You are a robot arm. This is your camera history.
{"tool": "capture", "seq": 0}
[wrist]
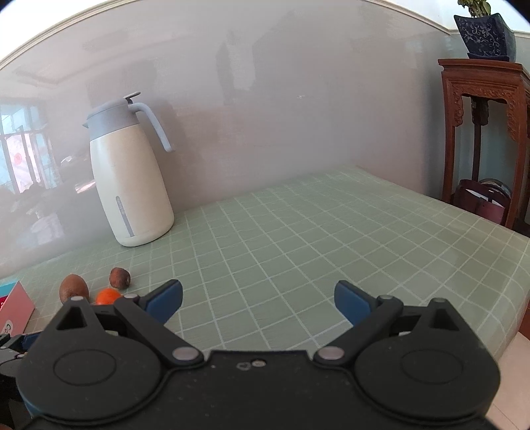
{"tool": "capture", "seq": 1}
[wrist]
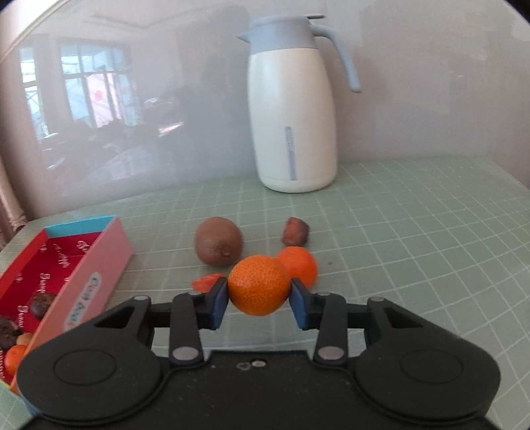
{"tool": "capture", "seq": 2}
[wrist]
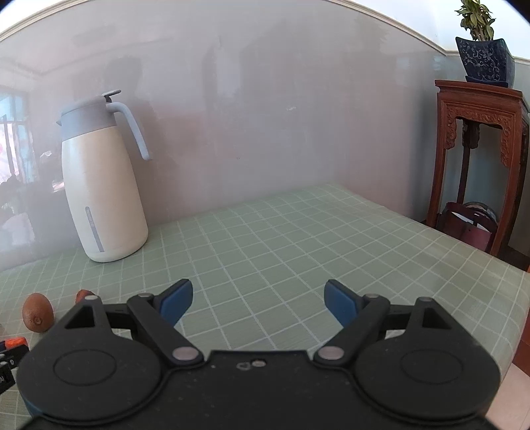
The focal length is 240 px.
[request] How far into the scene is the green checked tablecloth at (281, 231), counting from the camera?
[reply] 39.4 centimeters from the camera.
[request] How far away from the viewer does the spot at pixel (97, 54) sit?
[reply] 30.4 centimeters from the camera.
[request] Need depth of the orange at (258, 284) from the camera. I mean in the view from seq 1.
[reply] About 11.5 centimeters.
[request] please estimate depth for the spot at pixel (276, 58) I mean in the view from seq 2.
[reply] That's 45.1 centimeters.
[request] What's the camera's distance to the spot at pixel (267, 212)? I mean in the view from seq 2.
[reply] Somewhere near 47.0 centimeters.
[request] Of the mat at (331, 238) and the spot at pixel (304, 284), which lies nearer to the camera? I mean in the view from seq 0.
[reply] The spot at pixel (304, 284) is nearer the lens.
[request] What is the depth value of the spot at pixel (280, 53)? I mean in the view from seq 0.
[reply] About 47.2 centimeters from the camera.
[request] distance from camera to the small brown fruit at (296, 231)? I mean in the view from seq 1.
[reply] Looks like 23.9 centimeters.
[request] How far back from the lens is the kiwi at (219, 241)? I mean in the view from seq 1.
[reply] Its depth is about 22.2 centimeters.
